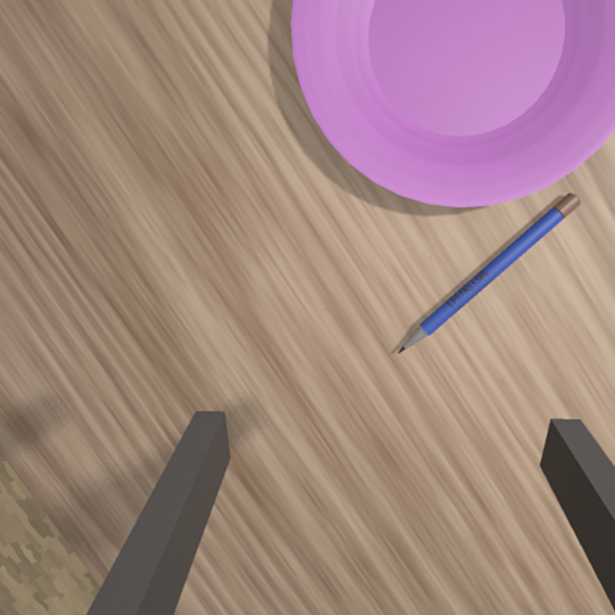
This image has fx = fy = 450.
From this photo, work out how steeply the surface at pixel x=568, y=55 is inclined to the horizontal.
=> ~24°
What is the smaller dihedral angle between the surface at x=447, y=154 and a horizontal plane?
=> ~23°
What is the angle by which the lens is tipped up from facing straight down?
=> ~11°
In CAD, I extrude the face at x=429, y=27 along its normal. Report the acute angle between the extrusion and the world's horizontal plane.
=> ~90°
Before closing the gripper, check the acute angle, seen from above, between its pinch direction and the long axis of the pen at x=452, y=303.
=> ~44°
